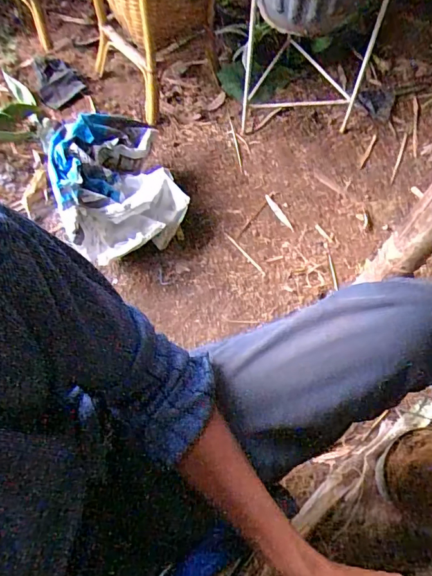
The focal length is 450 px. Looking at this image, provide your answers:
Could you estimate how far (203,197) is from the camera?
3.446ft

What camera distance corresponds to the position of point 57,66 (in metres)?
1.23

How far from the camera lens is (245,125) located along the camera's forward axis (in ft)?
3.72

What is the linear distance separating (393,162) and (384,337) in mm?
763

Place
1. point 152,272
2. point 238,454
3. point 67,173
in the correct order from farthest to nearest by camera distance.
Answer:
point 152,272 > point 67,173 > point 238,454

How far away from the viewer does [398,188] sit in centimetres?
105.6

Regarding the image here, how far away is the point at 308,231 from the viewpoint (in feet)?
3.28

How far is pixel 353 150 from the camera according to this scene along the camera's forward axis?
42.61 inches

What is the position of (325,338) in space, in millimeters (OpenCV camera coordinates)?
(111, 51, 462)

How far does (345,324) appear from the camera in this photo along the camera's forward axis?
463 millimetres

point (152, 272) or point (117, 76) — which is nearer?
point (152, 272)

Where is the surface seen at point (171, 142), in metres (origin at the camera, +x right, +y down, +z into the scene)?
(-0.112, -0.364, 1.136)

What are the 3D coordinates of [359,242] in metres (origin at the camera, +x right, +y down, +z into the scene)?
(0.315, -0.099, 0.996)

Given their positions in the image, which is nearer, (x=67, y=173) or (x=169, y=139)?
(x=67, y=173)

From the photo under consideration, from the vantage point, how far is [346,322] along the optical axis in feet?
1.52

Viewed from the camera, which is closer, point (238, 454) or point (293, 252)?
point (238, 454)

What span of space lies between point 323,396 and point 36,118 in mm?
1025

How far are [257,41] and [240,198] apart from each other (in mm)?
404

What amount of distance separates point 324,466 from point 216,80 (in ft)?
3.18

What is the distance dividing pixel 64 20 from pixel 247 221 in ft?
3.19

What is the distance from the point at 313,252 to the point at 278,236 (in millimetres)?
83

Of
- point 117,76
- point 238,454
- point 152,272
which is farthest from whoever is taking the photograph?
point 117,76

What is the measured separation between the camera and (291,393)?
465 mm
